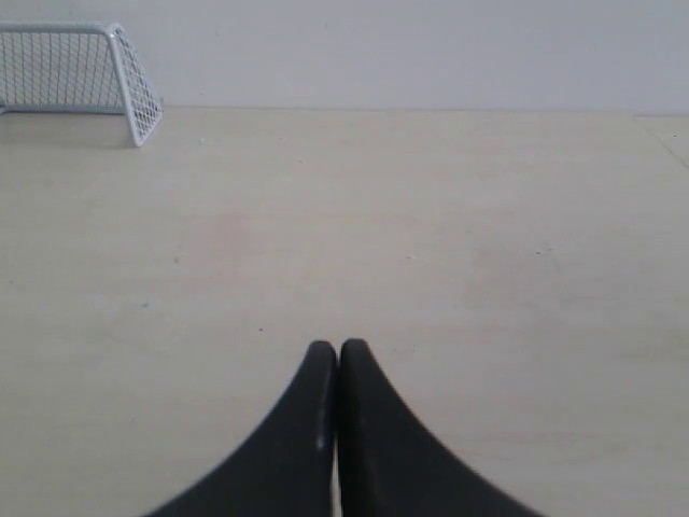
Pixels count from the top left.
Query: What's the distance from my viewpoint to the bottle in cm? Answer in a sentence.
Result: I can't spot any bottle.
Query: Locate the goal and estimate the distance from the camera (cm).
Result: x=81, y=74, 63.4 cm
